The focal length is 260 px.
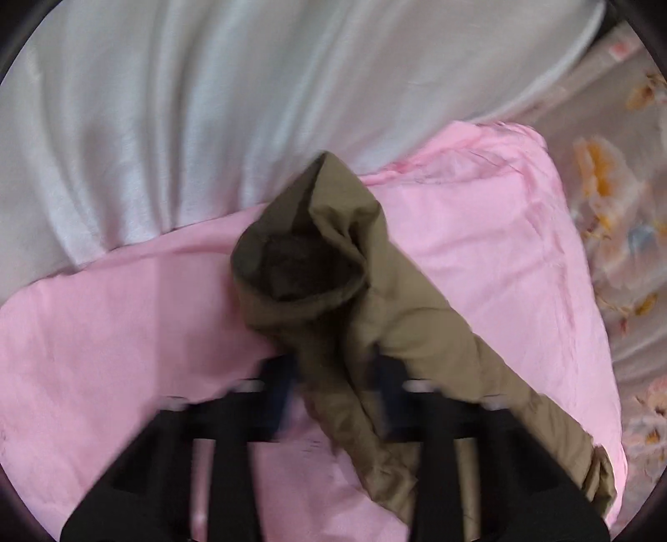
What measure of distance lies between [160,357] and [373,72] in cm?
18.5

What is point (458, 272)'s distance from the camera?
16.4cm

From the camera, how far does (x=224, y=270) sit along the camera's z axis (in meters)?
0.12

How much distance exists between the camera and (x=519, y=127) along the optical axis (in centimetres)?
26.2

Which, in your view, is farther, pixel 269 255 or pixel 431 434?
pixel 269 255

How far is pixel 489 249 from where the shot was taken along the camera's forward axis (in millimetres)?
173

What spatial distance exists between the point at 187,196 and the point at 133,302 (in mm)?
62

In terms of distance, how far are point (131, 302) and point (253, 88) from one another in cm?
11.2

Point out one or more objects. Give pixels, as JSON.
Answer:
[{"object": "white satin curtain", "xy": [188, 104]}, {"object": "pink sheet", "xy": [104, 355]}]

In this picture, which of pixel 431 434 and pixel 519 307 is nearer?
pixel 431 434

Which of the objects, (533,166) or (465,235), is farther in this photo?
(533,166)

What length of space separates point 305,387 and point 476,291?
13.5 cm

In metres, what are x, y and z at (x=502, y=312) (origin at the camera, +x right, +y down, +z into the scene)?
(0.129, 0.032, 0.164)

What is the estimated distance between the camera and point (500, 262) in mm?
172

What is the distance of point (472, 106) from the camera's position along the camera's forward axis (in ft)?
0.61

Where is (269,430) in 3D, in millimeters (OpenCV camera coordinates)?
(-19, 47, 64)

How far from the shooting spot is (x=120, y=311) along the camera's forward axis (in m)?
0.09

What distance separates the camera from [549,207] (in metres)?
0.20
